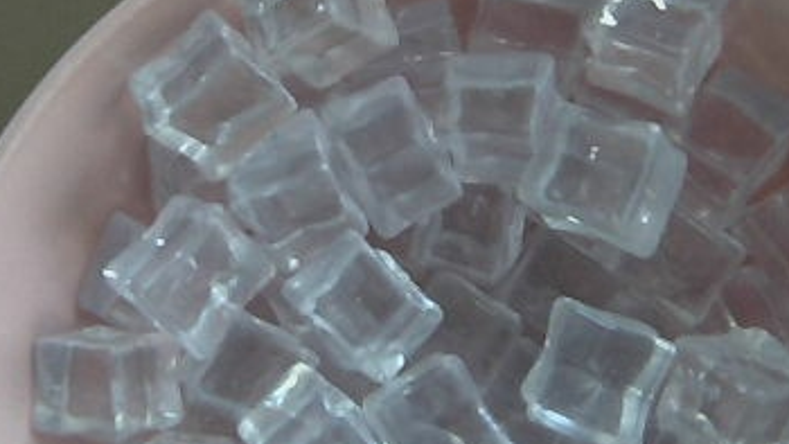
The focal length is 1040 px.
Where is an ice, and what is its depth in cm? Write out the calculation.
Location: (104, 377)
Edges: (37, 384), (179, 384)
Apparent size = 179 - 37 = 142 px
Real size ≈ 3.2 cm
Distance = focal length × real size / apparent size = 1040 × 3.2 / 142 = 23.4 cm
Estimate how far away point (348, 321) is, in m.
0.241
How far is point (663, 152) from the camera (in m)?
0.239
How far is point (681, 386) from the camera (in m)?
0.239
